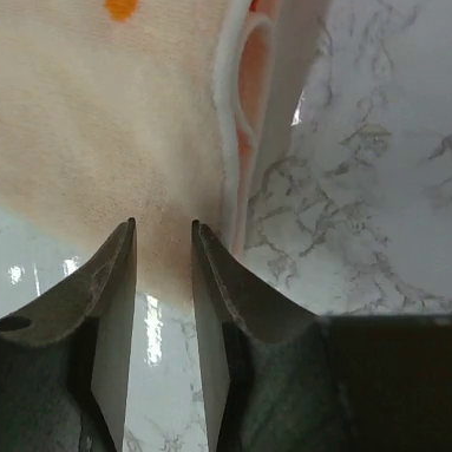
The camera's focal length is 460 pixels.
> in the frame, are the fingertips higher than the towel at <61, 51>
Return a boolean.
false
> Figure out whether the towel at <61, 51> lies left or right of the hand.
left
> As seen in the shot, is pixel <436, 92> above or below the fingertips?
above
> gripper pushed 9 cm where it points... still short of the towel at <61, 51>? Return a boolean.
false
